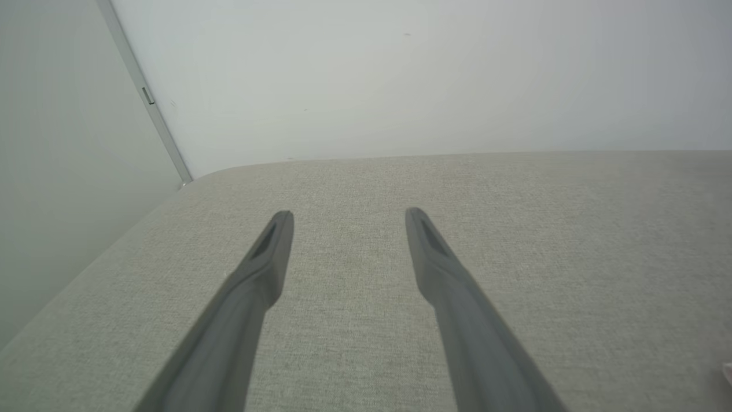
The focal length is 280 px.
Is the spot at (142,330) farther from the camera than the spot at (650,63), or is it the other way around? the spot at (650,63)
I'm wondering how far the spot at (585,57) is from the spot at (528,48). 102 millimetres
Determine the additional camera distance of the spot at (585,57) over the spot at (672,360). 313 millimetres
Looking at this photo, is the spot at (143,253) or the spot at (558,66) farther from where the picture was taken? the spot at (558,66)
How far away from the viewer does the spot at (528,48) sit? 476 millimetres
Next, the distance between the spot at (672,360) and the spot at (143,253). 450 millimetres
